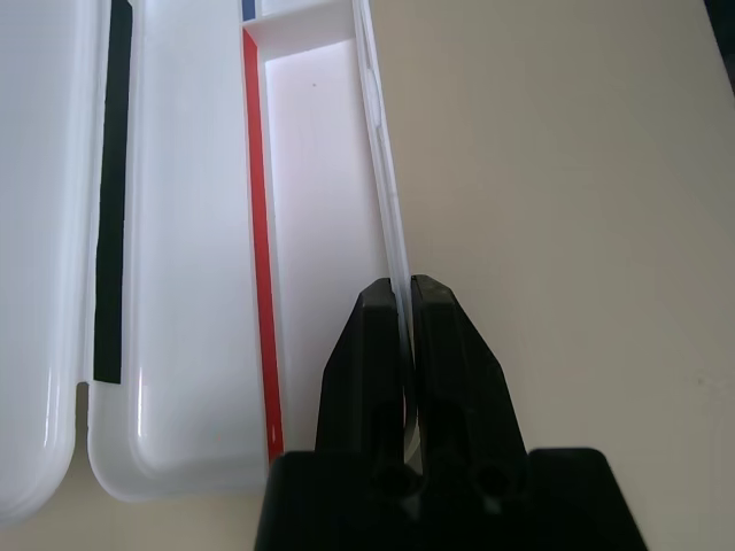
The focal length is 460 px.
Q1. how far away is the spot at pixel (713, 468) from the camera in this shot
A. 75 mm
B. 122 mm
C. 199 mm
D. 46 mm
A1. B

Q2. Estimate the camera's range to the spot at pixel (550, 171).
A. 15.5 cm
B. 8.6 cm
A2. A

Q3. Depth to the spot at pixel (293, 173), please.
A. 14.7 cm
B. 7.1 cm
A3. A

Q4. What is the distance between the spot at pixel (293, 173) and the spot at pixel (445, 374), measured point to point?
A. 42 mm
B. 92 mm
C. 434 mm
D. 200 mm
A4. B

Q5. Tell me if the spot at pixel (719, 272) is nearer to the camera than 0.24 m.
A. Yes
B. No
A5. A

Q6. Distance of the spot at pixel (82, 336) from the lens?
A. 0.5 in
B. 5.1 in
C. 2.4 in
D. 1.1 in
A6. B

